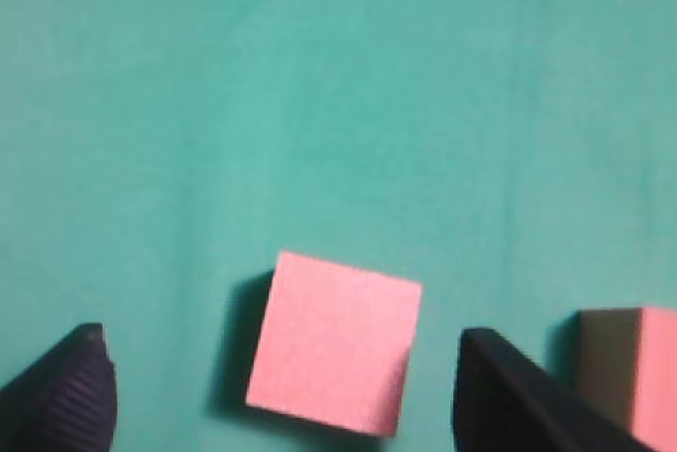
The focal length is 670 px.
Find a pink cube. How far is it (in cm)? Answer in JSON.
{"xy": [330, 362], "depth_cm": 13.3}
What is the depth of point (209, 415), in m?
0.159
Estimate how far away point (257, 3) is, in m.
0.182
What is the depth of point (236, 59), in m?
0.178
